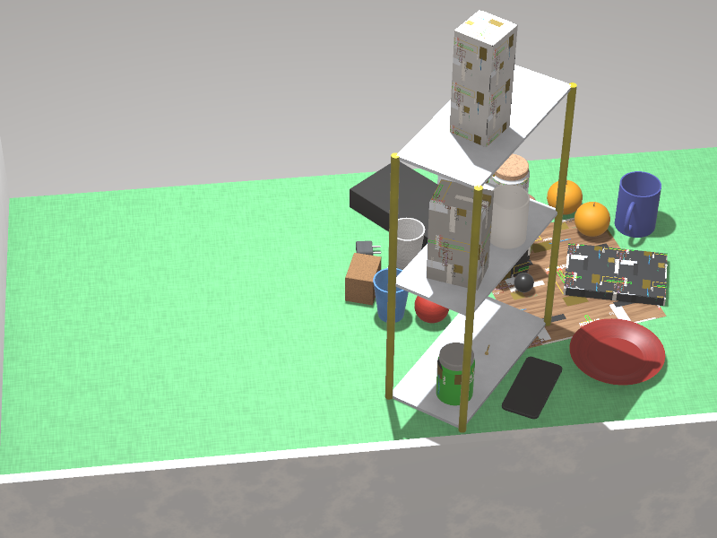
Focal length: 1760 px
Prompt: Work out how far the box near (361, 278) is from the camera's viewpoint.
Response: Approximately 3.45 m

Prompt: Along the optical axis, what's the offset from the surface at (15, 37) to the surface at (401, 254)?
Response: Approximately -2.01 m

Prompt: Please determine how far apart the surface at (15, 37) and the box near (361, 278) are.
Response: Approximately 2.47 m

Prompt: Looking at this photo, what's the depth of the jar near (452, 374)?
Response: Approximately 3.21 m

